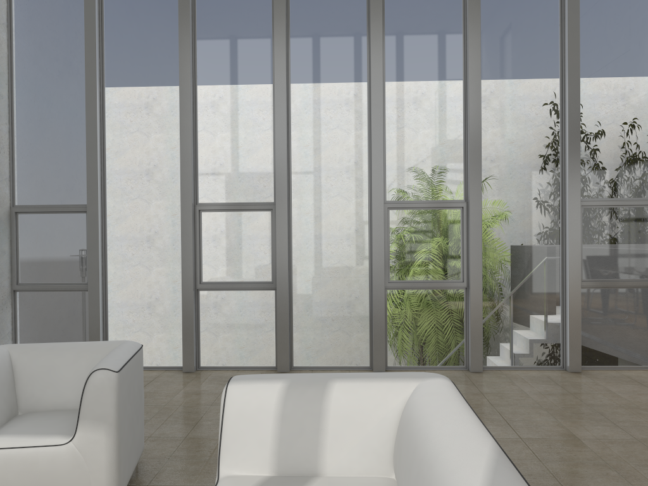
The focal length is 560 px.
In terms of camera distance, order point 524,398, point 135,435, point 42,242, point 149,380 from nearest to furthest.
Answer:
point 135,435 < point 524,398 < point 149,380 < point 42,242

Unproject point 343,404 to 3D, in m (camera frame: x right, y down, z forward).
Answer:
(0.08, 0.64, 2.21)

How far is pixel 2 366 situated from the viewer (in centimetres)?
288

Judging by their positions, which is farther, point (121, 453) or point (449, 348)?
point (449, 348)

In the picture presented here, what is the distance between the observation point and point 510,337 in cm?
538

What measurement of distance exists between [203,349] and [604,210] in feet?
13.4

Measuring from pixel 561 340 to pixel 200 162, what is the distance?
3869 mm

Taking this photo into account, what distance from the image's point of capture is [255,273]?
17.9 ft

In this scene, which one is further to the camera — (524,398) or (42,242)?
(42,242)

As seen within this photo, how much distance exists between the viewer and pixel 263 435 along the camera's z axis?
7.20 feet

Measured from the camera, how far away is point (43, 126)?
553 cm

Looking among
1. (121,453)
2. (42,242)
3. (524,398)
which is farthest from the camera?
(42,242)

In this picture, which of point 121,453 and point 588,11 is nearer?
point 121,453

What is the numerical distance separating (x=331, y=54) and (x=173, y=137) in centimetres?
173

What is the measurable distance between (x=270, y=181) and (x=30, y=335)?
9.29 feet

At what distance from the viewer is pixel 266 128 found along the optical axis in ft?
17.9

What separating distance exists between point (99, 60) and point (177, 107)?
88cm

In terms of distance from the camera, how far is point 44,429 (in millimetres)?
2664

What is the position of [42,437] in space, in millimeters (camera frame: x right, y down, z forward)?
(-1294, 893, 2576)

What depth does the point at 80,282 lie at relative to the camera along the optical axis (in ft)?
18.1

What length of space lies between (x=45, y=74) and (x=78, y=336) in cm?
260

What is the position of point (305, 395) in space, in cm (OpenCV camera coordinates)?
(-7, 61, 223)

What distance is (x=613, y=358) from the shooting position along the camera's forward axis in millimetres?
5344
